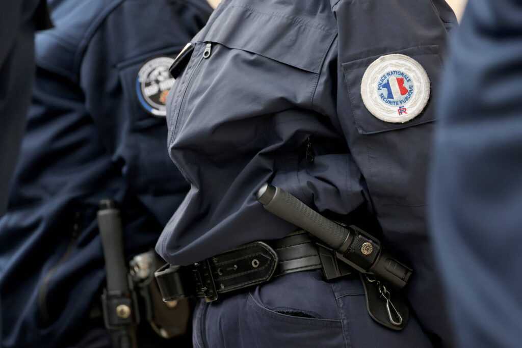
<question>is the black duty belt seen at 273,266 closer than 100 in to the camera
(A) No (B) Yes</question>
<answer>(B) Yes</answer>
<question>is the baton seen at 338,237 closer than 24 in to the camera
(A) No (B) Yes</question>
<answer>(A) No</answer>
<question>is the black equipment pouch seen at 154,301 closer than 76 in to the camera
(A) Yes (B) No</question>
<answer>(A) Yes</answer>
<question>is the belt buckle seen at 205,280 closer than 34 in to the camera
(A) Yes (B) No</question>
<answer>(B) No</answer>
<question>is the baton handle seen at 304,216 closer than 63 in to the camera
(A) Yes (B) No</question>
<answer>(A) Yes</answer>
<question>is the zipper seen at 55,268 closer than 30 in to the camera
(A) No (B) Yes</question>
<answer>(A) No</answer>
